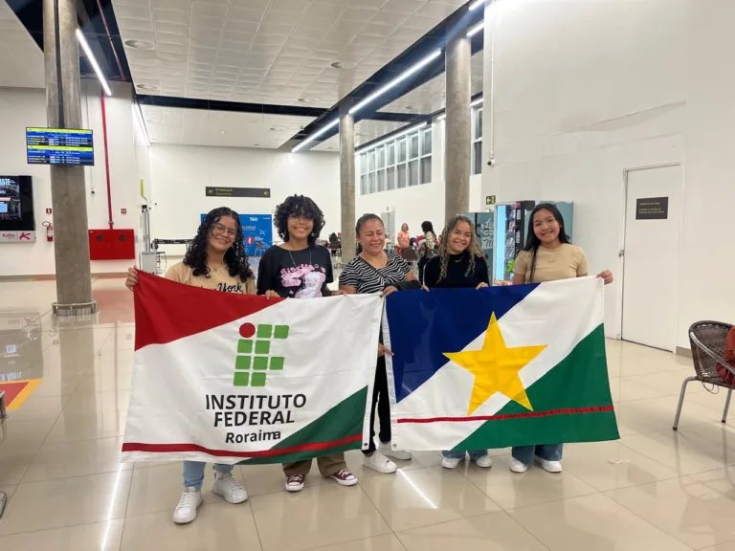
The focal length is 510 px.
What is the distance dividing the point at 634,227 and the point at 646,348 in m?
1.37

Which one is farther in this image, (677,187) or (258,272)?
(677,187)

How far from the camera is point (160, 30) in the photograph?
799 centimetres

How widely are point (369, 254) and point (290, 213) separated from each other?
18.3 inches

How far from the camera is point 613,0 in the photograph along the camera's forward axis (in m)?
5.77

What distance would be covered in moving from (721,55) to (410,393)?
459 centimetres

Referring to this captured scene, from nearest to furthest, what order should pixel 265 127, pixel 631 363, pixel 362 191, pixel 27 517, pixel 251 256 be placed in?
pixel 27 517
pixel 631 363
pixel 251 256
pixel 265 127
pixel 362 191

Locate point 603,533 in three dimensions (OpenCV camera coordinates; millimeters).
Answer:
(1028, 1124, 2217)

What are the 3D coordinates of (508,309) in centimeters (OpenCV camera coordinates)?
(74, 18, 267)

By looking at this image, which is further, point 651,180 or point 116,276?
point 116,276

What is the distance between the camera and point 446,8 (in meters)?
7.31

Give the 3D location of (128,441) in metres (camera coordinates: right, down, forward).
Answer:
(-1.07, 0.74, 2.28)

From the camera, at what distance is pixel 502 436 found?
262 centimetres

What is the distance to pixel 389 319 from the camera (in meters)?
2.58

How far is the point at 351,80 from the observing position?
422 inches

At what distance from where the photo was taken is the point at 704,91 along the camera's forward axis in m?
4.90

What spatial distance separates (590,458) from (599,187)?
411 centimetres

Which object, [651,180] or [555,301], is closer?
[555,301]

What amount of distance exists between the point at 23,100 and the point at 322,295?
12.9 meters

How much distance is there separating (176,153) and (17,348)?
15.9 meters

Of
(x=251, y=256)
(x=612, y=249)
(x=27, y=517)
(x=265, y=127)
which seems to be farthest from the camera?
(x=265, y=127)

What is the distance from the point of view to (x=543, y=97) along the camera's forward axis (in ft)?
22.3

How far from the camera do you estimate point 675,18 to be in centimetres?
512
